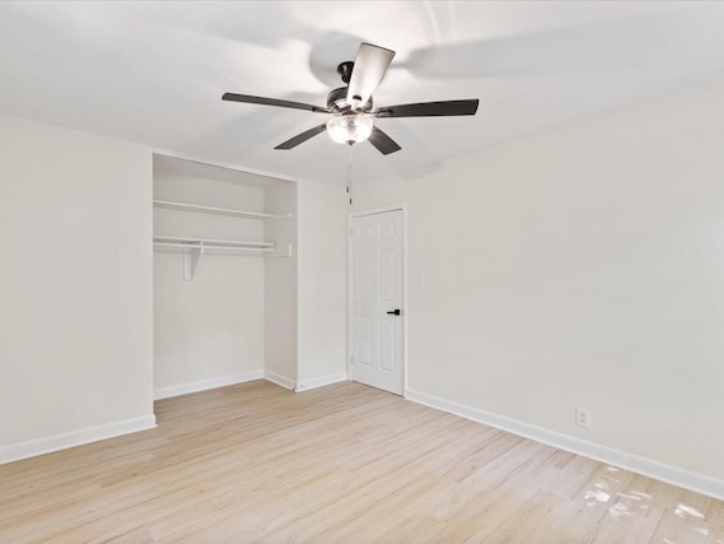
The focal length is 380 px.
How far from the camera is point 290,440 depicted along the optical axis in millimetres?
3016

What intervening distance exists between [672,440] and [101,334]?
13.5ft

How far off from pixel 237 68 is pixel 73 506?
2.64 meters

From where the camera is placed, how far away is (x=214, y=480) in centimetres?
240

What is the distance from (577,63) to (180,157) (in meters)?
3.11

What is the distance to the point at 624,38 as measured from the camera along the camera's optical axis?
1.88 metres

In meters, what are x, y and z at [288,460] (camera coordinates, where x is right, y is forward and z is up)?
(-0.53, 2.69, -1.35)

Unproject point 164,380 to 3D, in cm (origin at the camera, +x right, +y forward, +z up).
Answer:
(-212, 397, -116)

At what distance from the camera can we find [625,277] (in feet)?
8.72

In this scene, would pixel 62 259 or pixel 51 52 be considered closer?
pixel 51 52

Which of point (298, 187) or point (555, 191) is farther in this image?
point (298, 187)

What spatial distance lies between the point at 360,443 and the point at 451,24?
9.14ft

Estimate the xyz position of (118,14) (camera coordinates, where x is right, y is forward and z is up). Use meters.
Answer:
(-1.06, 1.61, 1.12)

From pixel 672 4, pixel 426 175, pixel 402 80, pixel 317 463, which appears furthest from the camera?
pixel 426 175

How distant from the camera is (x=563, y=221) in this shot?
294cm

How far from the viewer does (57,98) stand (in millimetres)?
2335

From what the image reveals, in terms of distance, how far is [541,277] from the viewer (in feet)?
10.1

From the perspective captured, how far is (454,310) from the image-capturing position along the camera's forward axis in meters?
3.63

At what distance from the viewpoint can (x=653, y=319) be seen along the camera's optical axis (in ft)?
8.38

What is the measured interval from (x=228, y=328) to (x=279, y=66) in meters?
3.23

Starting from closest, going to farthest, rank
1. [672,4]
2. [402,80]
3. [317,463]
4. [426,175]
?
[672,4]
[402,80]
[317,463]
[426,175]

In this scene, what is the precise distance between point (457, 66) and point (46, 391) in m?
3.53

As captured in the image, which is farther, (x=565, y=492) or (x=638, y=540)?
(x=565, y=492)
